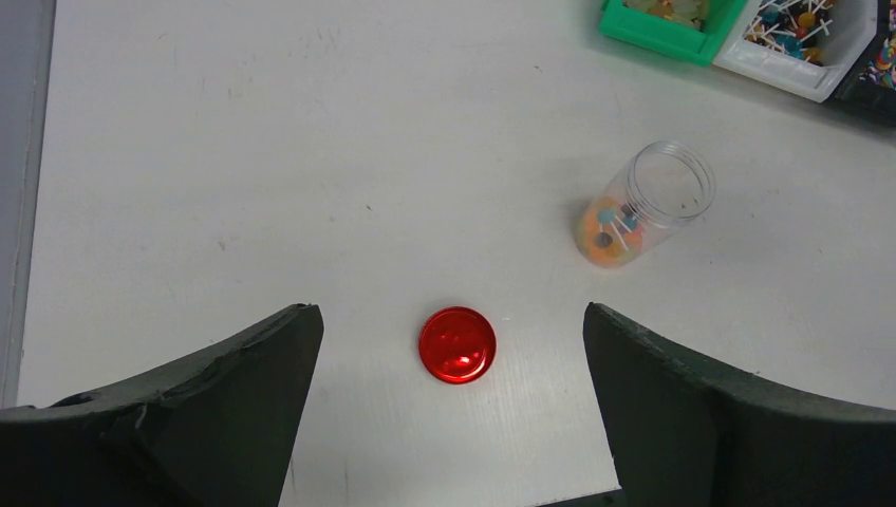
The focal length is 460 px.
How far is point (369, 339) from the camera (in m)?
0.392
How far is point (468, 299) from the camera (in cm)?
40.9
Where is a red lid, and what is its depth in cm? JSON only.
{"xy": [459, 345], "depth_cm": 38.6}
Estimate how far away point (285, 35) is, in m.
0.487
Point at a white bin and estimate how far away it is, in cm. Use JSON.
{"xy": [782, 71], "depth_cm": 46.3}
